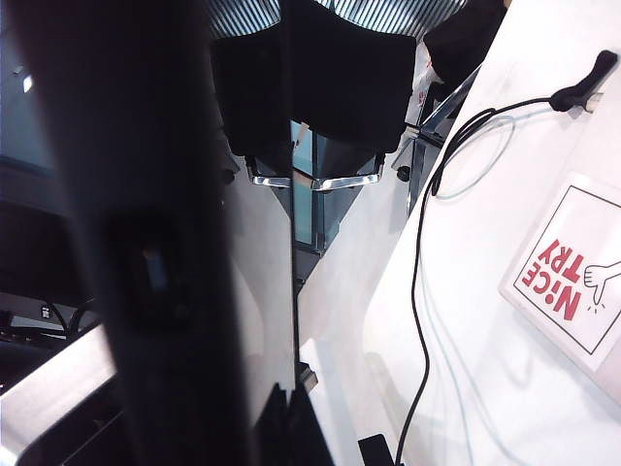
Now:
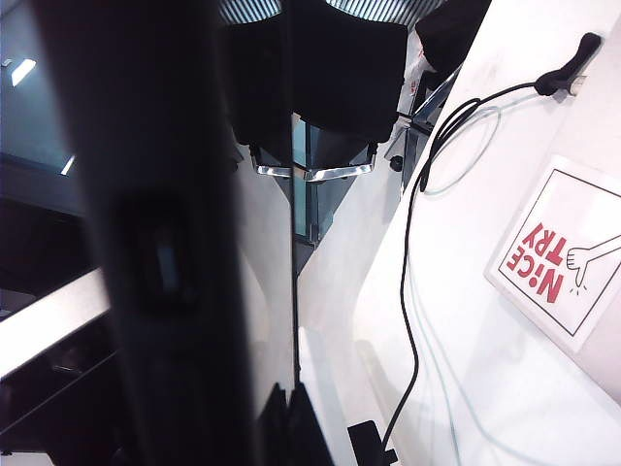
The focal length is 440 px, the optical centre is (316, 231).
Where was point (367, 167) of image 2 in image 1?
[374, 177]
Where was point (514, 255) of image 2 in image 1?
[530, 271]
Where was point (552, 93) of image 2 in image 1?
[567, 109]
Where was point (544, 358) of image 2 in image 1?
[561, 376]
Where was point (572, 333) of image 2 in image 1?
[591, 351]
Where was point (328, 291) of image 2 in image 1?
[334, 300]
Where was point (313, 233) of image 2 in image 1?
[319, 241]
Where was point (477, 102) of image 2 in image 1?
[492, 112]
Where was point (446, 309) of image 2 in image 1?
[459, 323]
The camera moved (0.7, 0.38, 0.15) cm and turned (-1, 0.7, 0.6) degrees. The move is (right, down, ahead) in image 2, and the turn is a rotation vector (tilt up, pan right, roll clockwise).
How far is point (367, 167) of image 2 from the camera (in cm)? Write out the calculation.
Same point in image 1: (374, 177)
Lens distortion: small
With the camera's turn undone = (374, 177) rotated by (1, -0.7, -0.6) degrees = (368, 169)
Shift in y = 169 − 167 = 2 px, too small to triangulate
Depth by eye ≈ 164.6 cm
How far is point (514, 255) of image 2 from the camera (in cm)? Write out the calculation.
Same point in image 1: (530, 271)
Lens distortion: small
With the camera's turn undone = (530, 271) rotated by (1, -0.7, -0.6) degrees = (523, 261)
Shift in x = 523 − 514 = 9 px, too small to triangulate
Depth by eye ≈ 30.0 cm
